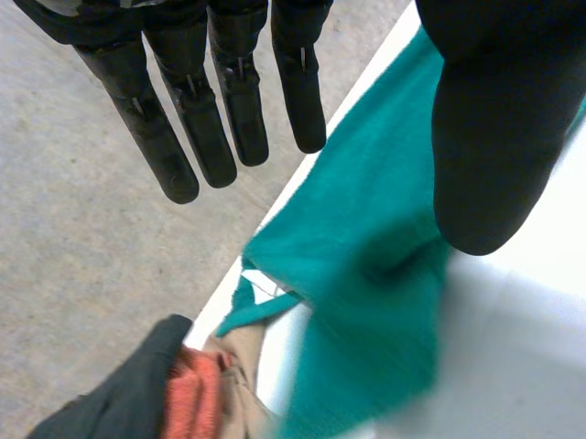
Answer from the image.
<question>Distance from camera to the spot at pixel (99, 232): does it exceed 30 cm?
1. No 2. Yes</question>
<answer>2. Yes</answer>
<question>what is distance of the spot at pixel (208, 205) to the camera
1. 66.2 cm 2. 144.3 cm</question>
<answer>1. 66.2 cm</answer>
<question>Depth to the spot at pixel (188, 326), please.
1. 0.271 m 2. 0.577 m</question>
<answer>1. 0.271 m</answer>
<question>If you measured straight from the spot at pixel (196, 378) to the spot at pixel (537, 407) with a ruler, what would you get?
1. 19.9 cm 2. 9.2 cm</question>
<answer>1. 19.9 cm</answer>
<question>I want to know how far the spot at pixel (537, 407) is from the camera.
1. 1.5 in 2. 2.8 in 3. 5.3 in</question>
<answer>3. 5.3 in</answer>
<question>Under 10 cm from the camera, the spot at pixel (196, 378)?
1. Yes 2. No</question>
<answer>2. No</answer>
